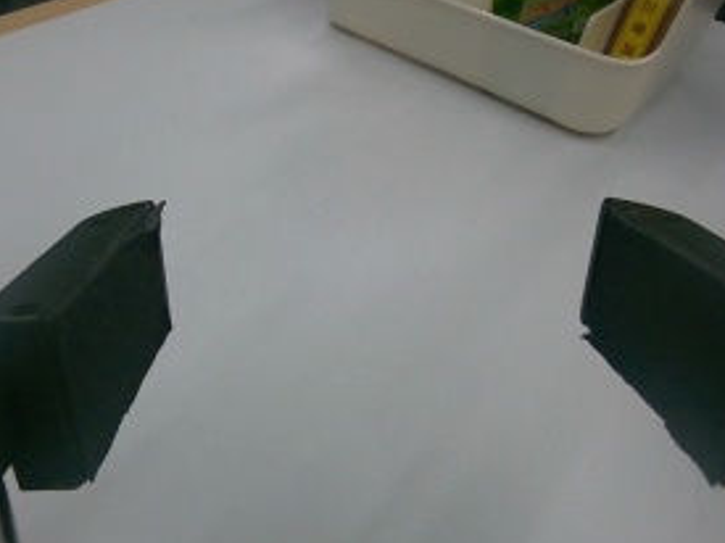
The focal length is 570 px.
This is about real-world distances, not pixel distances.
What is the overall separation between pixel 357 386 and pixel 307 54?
0.25 meters

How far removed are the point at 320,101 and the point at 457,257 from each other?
139 millimetres

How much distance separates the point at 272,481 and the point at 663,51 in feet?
0.90

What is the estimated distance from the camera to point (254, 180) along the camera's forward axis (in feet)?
0.92

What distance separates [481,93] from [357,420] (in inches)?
9.16

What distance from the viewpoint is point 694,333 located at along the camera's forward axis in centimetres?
8.3

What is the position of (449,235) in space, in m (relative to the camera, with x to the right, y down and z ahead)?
(0.040, -0.016, 0.263)

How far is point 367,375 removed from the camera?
210 millimetres

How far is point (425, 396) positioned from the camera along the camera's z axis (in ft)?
0.68

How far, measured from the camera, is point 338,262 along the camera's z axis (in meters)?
0.25

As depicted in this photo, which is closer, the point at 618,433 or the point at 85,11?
the point at 618,433

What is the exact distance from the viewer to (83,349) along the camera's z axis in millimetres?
73

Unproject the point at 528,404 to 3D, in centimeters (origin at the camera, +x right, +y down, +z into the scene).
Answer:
(5.9, 4.7, 20.7)

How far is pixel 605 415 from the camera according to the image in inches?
8.14

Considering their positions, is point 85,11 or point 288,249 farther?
point 85,11

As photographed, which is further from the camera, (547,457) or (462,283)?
(462,283)

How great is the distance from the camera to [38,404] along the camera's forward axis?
70mm

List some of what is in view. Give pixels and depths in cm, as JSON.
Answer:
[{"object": "bin", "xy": [494, 56], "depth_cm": 32.0}]
